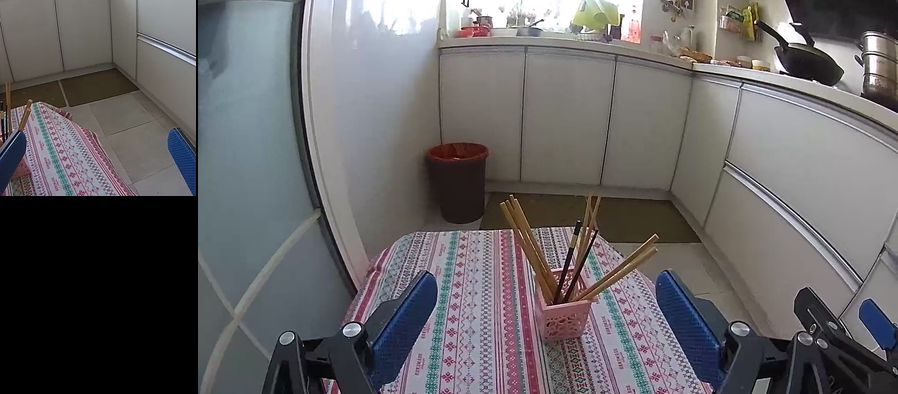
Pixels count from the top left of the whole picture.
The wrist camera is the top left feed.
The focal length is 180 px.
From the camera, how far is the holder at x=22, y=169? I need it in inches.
15.2 inches
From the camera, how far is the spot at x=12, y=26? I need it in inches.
40.7 inches
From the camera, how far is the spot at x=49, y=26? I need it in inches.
44.3 inches
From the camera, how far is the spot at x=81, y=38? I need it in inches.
49.3 inches
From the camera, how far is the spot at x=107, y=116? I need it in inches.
39.4 inches
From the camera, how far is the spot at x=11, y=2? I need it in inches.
37.1 inches
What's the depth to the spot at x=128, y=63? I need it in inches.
46.3 inches
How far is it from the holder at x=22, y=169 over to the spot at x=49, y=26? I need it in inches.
39.9 inches
